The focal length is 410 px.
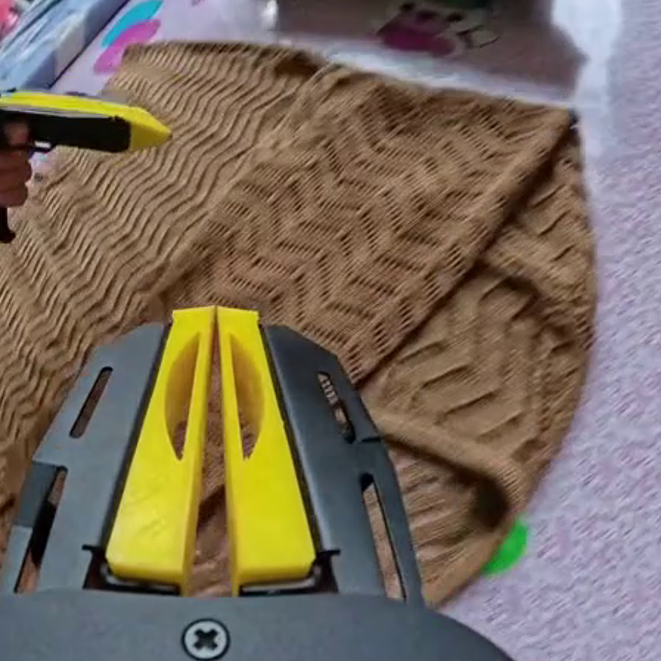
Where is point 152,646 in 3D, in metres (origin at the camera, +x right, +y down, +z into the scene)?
(-0.019, 0.040, 0.040)

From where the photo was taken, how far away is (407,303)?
0.793 feet

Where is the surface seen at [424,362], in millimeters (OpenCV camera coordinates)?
(51, 17, 229)

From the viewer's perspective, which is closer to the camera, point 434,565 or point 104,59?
point 434,565

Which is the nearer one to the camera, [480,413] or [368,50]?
[480,413]

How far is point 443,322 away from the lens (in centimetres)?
23.3

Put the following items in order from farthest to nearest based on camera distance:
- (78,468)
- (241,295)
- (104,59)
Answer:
(104,59) > (241,295) > (78,468)

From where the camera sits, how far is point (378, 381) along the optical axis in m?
0.232

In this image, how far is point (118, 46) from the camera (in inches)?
20.54

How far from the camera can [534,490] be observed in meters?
0.194

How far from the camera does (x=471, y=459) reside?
19.9 centimetres

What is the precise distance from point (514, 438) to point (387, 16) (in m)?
0.383

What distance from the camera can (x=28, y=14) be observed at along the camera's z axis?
82.1 cm

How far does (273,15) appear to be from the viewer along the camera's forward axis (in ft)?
1.322

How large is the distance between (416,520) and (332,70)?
33.3 cm

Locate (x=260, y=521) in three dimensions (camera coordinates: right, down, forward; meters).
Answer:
(-0.010, 0.032, 0.066)

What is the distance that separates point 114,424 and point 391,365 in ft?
0.583

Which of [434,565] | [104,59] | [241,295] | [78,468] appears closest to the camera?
[78,468]

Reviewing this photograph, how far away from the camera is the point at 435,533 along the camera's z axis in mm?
198

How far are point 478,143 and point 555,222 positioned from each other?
76mm

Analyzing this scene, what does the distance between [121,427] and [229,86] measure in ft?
1.291

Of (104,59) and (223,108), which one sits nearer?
(223,108)

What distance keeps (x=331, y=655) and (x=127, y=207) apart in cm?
39.4
